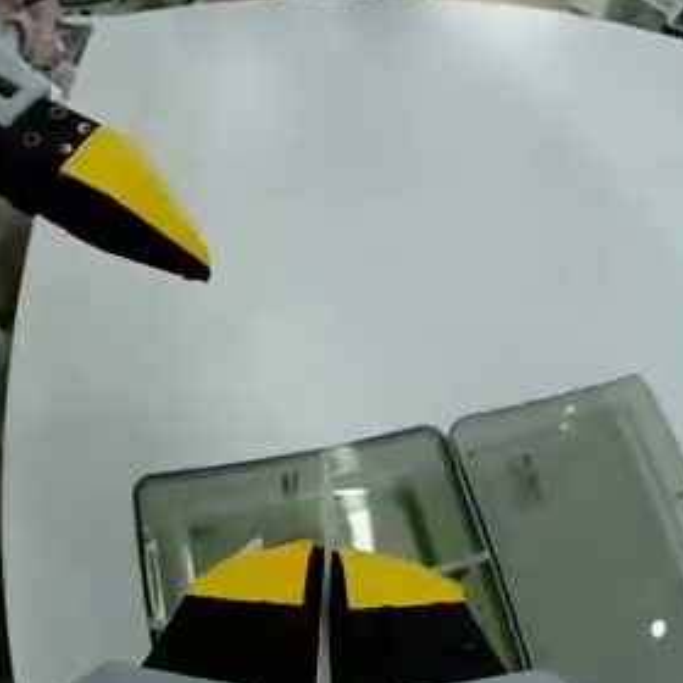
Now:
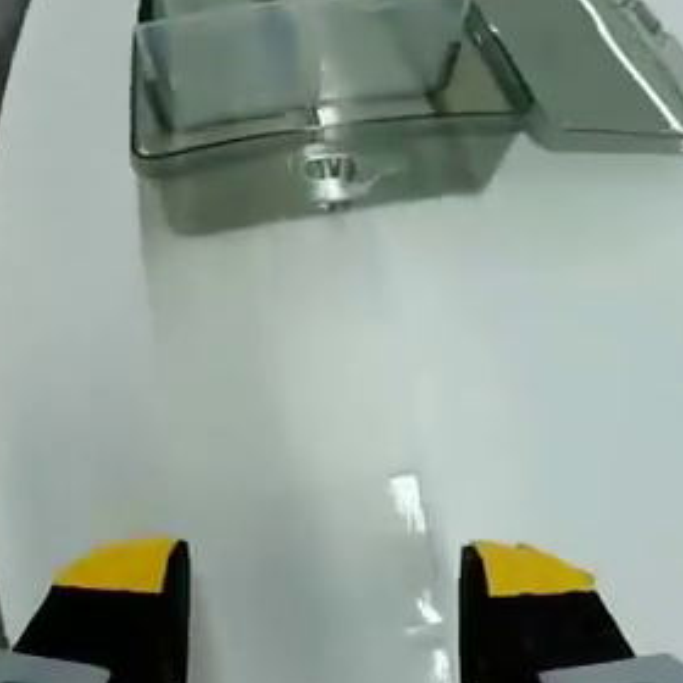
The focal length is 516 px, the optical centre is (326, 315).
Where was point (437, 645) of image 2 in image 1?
out of view
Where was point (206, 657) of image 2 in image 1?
out of view
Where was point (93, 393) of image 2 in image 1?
out of view
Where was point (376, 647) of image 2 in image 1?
out of view
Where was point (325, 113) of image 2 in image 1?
out of view
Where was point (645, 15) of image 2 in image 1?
out of view
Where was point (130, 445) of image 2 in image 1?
out of view
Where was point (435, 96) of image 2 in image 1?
out of view
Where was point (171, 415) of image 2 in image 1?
out of view
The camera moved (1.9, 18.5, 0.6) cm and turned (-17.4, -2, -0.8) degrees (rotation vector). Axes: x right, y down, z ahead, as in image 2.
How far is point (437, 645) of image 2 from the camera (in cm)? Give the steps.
In image 1: out of view, so can't triangulate
Depth: about 12.3 cm
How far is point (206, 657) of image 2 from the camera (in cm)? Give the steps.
In image 1: out of view, so can't triangulate
Depth: about 11.9 cm
